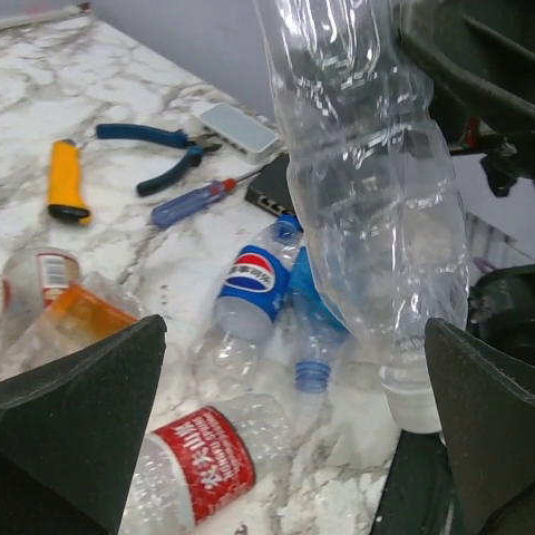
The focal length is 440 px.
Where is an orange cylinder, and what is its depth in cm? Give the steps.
Pixel: (62, 180)
Edge pixels: (48, 186), (80, 181)
Span in pixels = √((80 - 48)² + (186 - 181)²) = 32 px
Physical span ≈ 3.1 cm
Depth = focal length × physical span / span in pixels = 440 × 3.1 / 32 = 42.6 cm
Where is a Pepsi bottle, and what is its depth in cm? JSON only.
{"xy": [253, 284], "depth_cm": 40.5}
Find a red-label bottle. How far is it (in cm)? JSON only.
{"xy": [193, 468], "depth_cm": 29.1}
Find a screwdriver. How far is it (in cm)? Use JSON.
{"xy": [193, 201], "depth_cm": 50.2}
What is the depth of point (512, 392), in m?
0.084
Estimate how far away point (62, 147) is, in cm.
48.2
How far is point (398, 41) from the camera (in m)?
0.134
